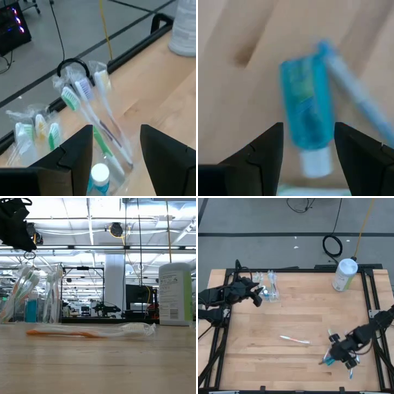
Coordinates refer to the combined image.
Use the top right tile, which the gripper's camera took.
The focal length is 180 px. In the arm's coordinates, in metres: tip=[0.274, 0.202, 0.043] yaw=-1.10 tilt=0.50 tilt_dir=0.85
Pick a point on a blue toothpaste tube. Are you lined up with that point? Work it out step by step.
Blue toothpaste tube: at (304, 106)
Where the gripper would land: (313, 126)
Gap right in the picture ≈ -0.007 m
Gap up in the picture ≈ 0.016 m
Picture right, in the arm's axes = (cos(yaw), sin(yaw)) = (cos(-1.10), sin(-1.10)) = (0.454, -0.891)
Picture up, in the arm's axes = (-sin(yaw), cos(yaw)) = (0.891, 0.454)
Move = gap right × picture right + gap up × picture up = -0.007 × (0.454, -0.891) + 0.016 × (0.891, 0.454) = (0.011, 0.014) m
Target = tip + move = (0.274, 0.202) + (0.011, 0.014) = (0.285, 0.216) m
Length of the move = √(0.011² + 0.014²) = 0.018 m
Lined up (within 0.02 m)? 0.018 < 0.02, so yes
